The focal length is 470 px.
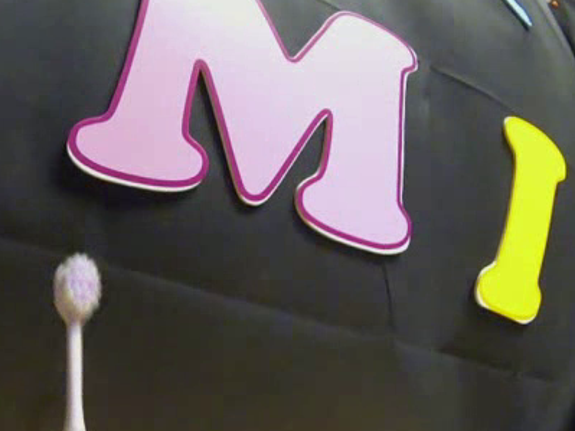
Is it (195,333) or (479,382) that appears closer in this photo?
(195,333)

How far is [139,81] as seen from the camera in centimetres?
36.9

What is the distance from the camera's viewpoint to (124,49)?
1.205 feet

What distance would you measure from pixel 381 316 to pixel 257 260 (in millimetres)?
161

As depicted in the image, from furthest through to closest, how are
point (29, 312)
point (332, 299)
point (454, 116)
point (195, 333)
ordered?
point (454, 116) > point (332, 299) > point (195, 333) > point (29, 312)

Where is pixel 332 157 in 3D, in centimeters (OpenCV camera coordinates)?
(4.6, -6.2, 45.4)

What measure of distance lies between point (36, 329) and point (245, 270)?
0.186 metres

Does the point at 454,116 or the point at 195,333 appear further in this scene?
the point at 454,116

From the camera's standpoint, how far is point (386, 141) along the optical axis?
491 millimetres

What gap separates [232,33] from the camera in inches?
16.48

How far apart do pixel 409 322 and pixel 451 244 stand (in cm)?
11.3

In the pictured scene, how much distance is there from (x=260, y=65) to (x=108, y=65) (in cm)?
13.7

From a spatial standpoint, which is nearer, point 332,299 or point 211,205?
point 211,205

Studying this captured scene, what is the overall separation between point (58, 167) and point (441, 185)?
403 millimetres

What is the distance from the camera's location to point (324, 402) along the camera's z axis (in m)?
0.467

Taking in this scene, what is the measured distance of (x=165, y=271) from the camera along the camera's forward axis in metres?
0.378

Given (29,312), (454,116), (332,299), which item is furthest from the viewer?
(454,116)

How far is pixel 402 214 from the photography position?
49.4cm

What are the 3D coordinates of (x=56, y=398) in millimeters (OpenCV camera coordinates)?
(-191, 179, 346)

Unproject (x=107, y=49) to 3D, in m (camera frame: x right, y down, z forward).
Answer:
(-0.132, -0.163, 0.360)

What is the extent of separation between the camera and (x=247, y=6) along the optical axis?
433 millimetres

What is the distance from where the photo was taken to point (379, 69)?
503mm

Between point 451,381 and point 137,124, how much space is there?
0.492m
